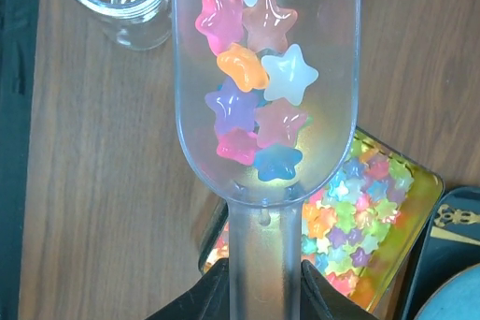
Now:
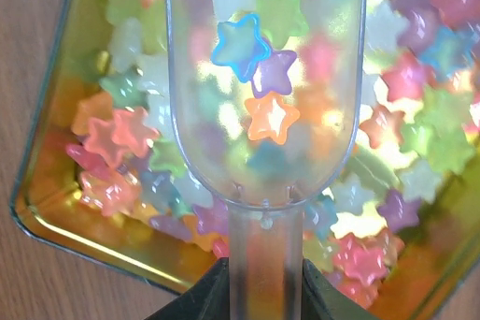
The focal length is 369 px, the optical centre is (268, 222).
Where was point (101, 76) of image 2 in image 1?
hidden
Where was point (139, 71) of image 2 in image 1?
hidden
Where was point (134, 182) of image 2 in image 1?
hidden
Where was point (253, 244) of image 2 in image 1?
moved
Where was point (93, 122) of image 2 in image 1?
hidden
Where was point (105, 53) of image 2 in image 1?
hidden
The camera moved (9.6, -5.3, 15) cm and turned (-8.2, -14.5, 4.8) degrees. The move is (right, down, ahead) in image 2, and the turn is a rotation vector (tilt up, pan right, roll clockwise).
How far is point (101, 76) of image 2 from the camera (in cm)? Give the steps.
Same point in image 1: hidden, so can't triangulate
Estimated depth ≈ 15.4 cm
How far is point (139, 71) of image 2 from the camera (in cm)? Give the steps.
Same point in image 1: hidden, so can't triangulate
Estimated depth ≈ 15.4 cm
